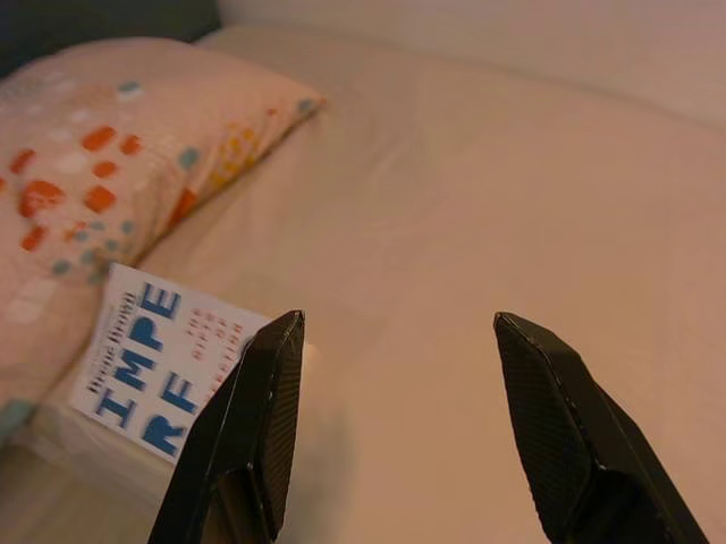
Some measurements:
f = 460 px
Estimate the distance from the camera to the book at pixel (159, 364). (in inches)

Around 17.0 inches

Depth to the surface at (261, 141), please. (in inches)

Around 26.3 inches

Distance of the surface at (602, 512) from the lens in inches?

Around 2.8 inches

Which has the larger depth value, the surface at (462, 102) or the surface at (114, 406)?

The surface at (462, 102)

